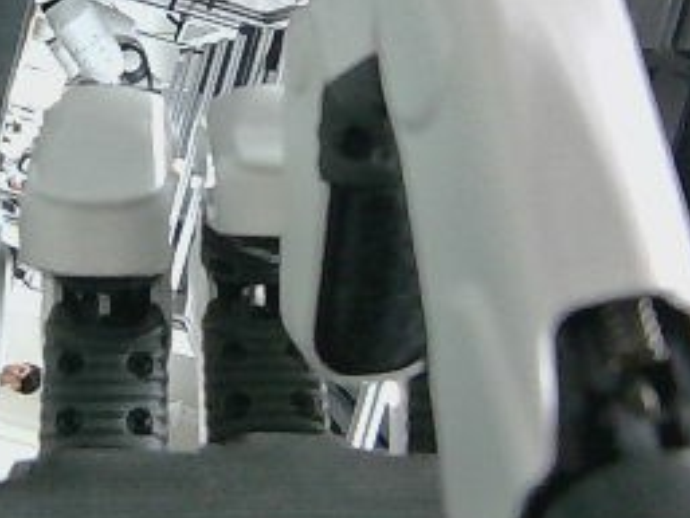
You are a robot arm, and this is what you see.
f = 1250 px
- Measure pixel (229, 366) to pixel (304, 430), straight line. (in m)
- 0.015 meters.
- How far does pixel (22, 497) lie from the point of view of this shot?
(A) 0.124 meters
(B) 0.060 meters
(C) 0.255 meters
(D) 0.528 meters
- A
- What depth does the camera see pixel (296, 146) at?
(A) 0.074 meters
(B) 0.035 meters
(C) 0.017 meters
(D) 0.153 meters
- D
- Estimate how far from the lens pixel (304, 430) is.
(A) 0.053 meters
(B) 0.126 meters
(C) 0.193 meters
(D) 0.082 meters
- C
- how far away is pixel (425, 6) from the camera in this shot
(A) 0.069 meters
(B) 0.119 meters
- B
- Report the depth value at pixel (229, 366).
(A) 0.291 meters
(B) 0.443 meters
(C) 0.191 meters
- C
